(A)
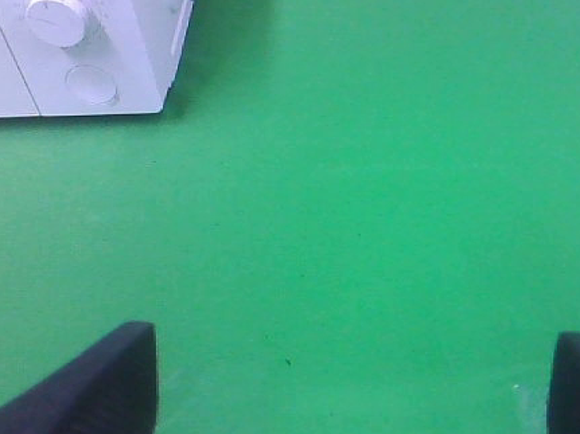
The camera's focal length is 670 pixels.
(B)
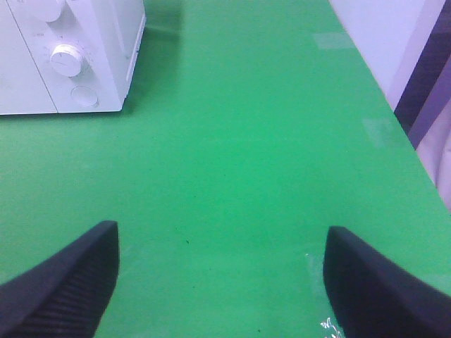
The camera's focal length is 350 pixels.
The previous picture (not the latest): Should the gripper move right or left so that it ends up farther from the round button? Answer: right
